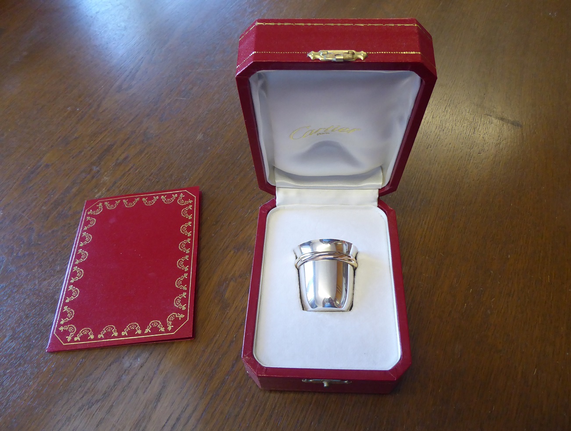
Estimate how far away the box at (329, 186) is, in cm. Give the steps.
Opposite edges: (336, 18), (336, 391)
True size ≈ 20.2 cm
Apparent size = 391 − 18 = 373 px
Focal length ≈ 410 px
Distance = focal length × true size ÷ apparent size = 410 × 20.2 ÷ 373 = 22.2 cm
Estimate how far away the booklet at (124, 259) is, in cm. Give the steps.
Opposite edges: (124, 195), (124, 344)
True size ≈ 10.7 cm
Apparent size = 344 − 195 = 149 px
Distance = focal length × true size ÷ apparent size = 410 × 10.7 ÷ 149 = 29.4 cm
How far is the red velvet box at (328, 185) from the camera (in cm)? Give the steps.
Opposite edges: (335, 18), (335, 392)
True size ≈ 20.2 cm
Apparent size = 392 − 18 = 374 px
Distance = focal length × true size ÷ apparent size = 410 × 20.2 ÷ 374 = 22.1 cm
